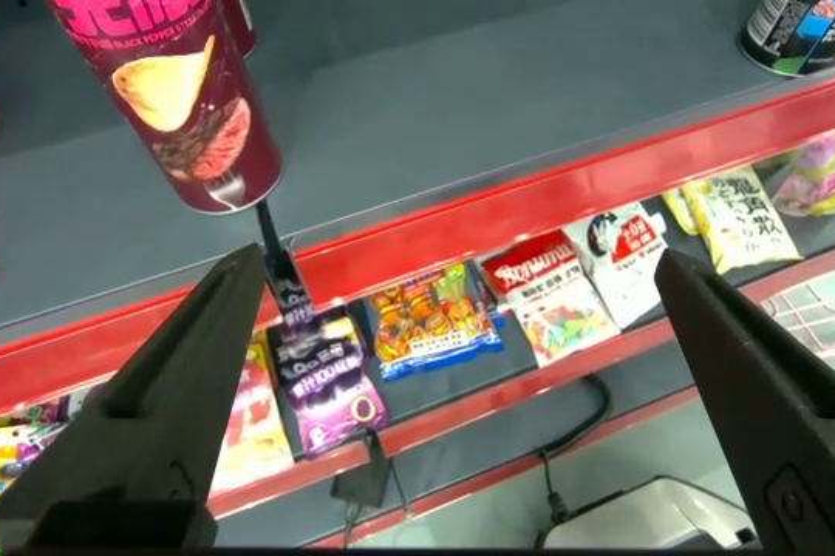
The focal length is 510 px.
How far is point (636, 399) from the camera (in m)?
1.038
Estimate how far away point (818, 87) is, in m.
0.326
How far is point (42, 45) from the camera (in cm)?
38.1
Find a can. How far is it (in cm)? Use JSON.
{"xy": [156, 47], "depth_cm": 20.6}
